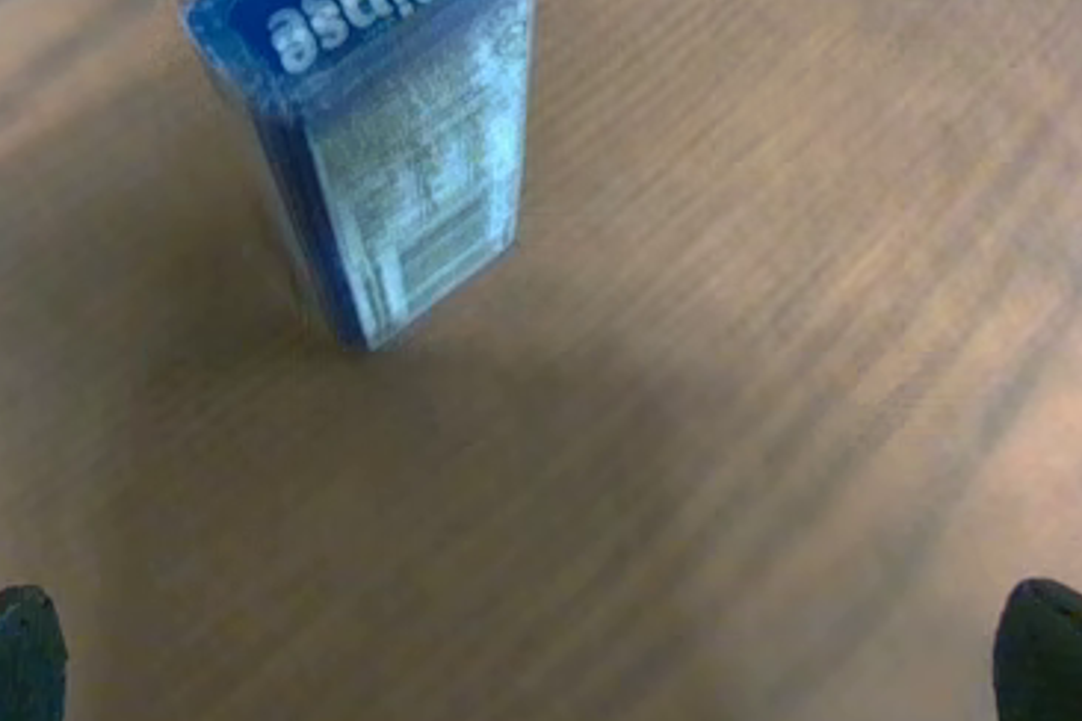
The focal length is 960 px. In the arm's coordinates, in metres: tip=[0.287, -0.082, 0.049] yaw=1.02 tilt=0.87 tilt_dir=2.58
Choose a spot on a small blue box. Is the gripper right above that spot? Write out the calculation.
Small blue box: at (359, 16)
Going straight down, the gripper lands at: (509, 700)
Gap right in the image ~ -0.019 m
Gap up in the image ~ 0.065 m
Image right, in the arm's axes = (cos(yaw), sin(yaw)) = (cos(1.02), sin(1.02)) = (0.523, 0.852)
Image up, in the arm's axes = (-sin(yaw), cos(yaw)) = (-0.852, 0.523)
Move = gap right * image right + gap up * image up = -0.019 * (0.523, 0.852) + 0.065 * (-0.852, 0.523) = (-0.065, 0.018) m
Goal = tip + move = (0.287, -0.082) + (-0.065, 0.018) = (0.222, -0.064) m
Distance to move = sqrt((-0.065)**2 + 0.018**2) = 0.067 m
Lined up (within 0.02 m)? 0.067 >= 0.02, so no
